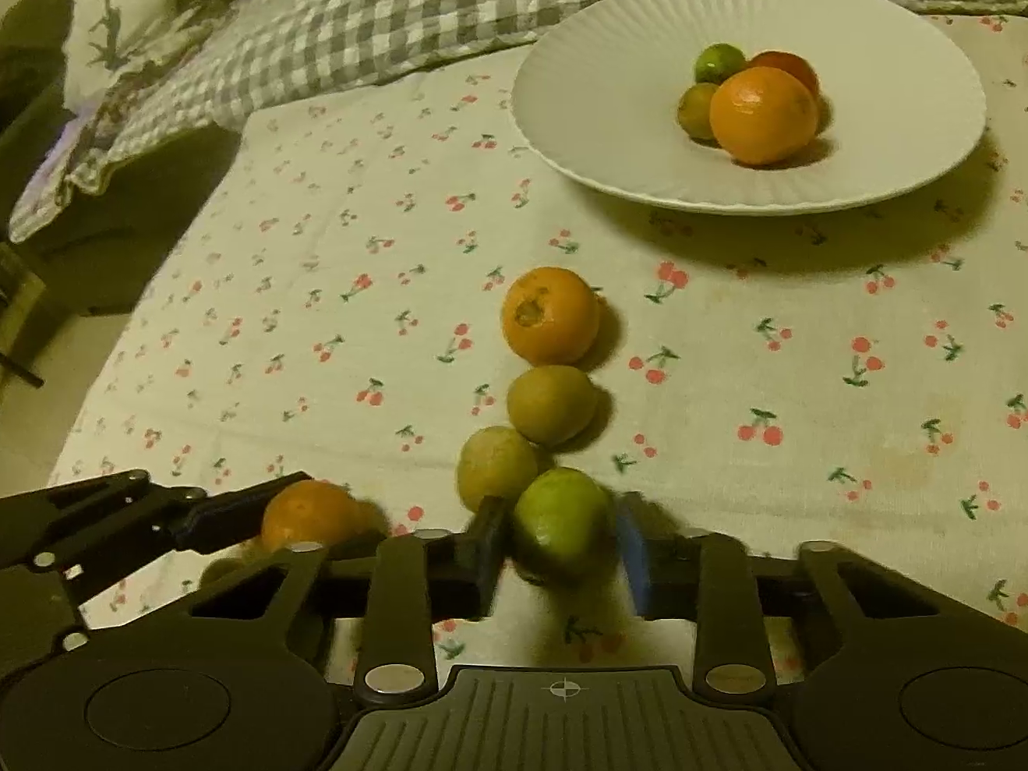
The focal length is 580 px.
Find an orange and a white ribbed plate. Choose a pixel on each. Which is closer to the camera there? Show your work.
Orange: at (550, 313), depth ≈ 19.0 cm
White ribbed plate: at (598, 88), depth ≈ 25.7 cm
Depths: 19.0 < 25.7
Answer: orange
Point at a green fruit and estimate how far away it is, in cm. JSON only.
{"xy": [719, 64], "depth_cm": 24.0}
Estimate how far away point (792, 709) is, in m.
0.05
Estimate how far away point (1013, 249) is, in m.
0.17
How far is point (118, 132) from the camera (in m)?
0.61
